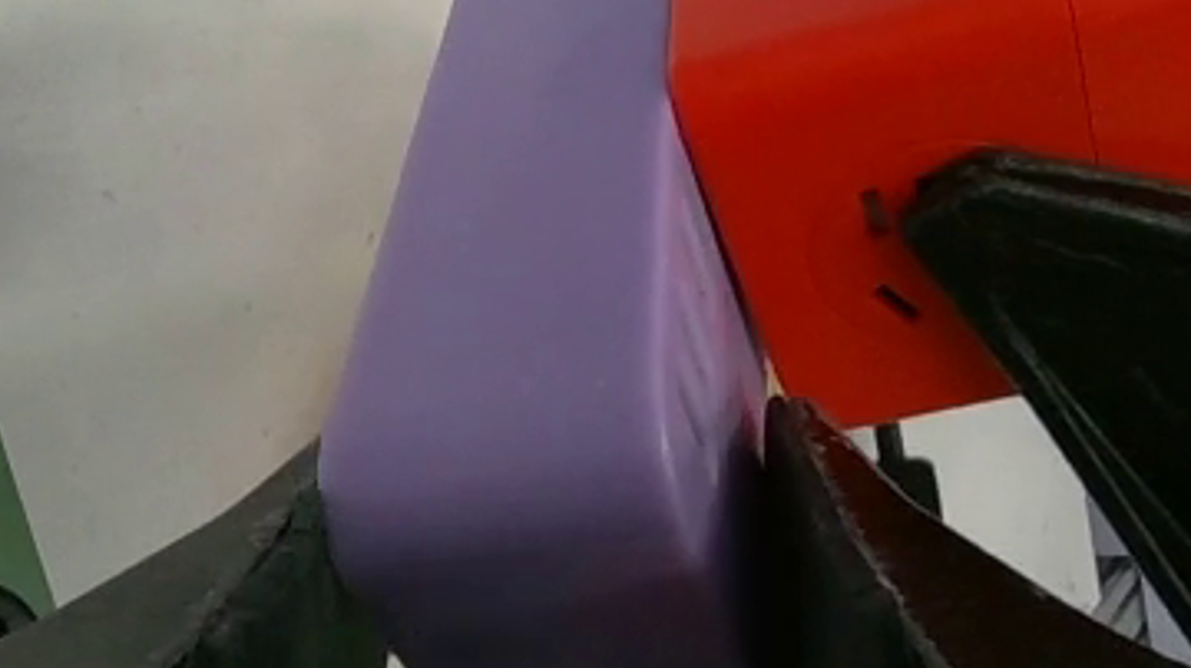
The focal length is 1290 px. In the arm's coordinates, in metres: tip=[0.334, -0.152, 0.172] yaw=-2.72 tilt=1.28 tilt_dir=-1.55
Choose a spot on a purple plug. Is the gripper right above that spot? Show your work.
Purple plug: pixel (557, 282)
Spot straight below the gripper: (588, 408)
Error right in the picture ≈ -0.025 m
Error up in the picture ≈ 0.009 m
Picture right, in the arm's axes = (cos(yaw), sin(yaw)) = (cos(-2.72), sin(-2.72)) = (-0.912, -0.409)
Picture up, in the arm's axes = (-sin(yaw), cos(yaw)) = (0.409, -0.912)
Move = error right × picture right + error up × picture up = -0.025 × (-0.912, -0.409) + 0.009 × (0.409, -0.912) = (0.026, 0.002) m
Target = tip + move = (0.334, -0.152) + (0.026, 0.002) = (0.360, -0.150) m
Distance to move = √(0.026² + 0.002²) = 0.026 m
Lined up (within 0.02 m)? 0.026 ≥ 0.02, so no
